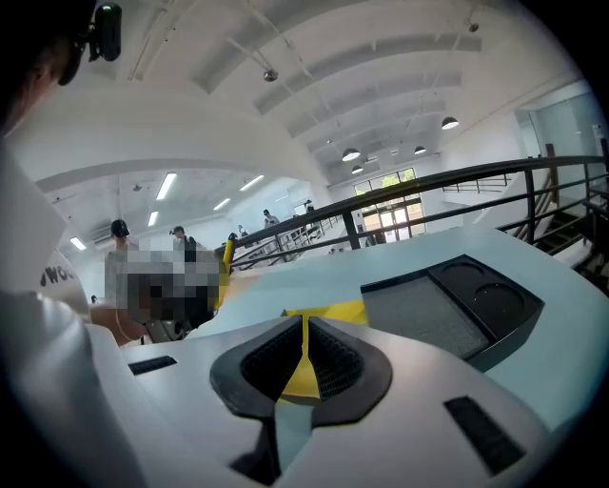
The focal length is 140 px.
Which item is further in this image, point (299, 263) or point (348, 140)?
point (348, 140)

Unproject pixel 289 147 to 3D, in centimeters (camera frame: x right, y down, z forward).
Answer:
(-45.0, -279.4, 359.5)

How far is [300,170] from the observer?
411.5 cm

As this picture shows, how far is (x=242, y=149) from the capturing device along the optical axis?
213.5 centimetres

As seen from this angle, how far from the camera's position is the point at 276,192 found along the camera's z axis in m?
4.956

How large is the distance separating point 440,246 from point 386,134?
5.775 meters

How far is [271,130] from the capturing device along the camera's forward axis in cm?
288.7

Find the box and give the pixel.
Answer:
(495,325)

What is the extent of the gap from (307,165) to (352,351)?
5.299 metres

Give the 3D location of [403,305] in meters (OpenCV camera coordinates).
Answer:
(0.166, 0.100, 0.206)

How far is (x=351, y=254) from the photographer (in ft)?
2.388

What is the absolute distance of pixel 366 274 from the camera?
48.3 centimetres

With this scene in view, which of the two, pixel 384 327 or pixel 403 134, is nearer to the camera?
pixel 384 327

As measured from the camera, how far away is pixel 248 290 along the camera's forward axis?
71.3 centimetres

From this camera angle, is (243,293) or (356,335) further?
(243,293)

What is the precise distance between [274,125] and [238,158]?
184.3 cm

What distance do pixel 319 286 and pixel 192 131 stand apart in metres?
2.404

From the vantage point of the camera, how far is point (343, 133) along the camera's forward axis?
3.896 metres
